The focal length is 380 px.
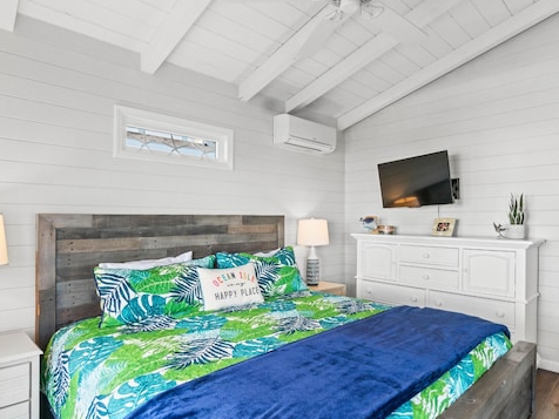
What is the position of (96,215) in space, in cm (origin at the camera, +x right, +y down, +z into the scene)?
(-129, 4, 284)

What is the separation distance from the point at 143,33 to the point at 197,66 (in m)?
0.55

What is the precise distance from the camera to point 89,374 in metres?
1.74

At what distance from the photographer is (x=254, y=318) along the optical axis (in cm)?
239

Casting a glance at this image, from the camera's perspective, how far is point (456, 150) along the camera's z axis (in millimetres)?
3852

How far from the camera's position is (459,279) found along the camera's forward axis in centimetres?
338

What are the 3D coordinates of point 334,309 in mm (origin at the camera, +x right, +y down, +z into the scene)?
(377, 680, 2584)

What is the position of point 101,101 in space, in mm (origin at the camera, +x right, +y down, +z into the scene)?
(-1284, -786, 2885)

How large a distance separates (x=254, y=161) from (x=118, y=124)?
1334mm

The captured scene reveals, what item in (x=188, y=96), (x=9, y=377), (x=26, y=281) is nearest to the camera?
(x=9, y=377)

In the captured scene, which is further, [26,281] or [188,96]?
[188,96]

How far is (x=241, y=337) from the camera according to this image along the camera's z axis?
201 centimetres

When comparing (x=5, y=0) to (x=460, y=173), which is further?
(x=460, y=173)

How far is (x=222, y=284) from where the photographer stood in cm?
269

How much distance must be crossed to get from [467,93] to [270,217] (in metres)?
2.40

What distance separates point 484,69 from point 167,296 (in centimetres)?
358

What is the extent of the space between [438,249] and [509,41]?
2.12 meters

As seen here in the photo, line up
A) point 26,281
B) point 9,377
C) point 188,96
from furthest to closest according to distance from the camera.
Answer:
1. point 188,96
2. point 26,281
3. point 9,377

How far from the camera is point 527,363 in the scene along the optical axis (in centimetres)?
203

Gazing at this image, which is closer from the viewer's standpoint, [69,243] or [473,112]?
[69,243]

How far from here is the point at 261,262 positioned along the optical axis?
3.14m

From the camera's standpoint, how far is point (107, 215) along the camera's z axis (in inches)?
114

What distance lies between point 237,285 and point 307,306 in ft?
1.68
